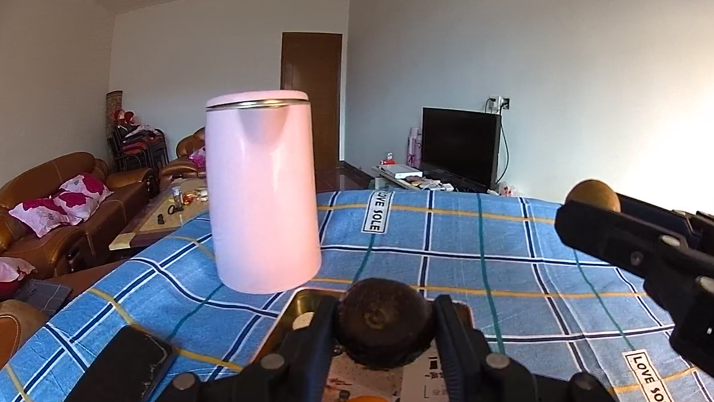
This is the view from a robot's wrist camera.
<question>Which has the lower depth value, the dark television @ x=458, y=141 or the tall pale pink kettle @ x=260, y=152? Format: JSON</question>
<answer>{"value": "tall pale pink kettle"}</answer>
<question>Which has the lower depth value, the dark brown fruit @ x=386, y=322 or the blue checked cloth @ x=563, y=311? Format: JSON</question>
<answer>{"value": "dark brown fruit"}</answer>
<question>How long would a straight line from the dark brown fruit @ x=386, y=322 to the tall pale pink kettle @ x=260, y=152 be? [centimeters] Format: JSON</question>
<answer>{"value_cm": 23.0}</answer>
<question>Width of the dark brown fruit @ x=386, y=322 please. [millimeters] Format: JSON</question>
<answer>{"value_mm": 35}</answer>
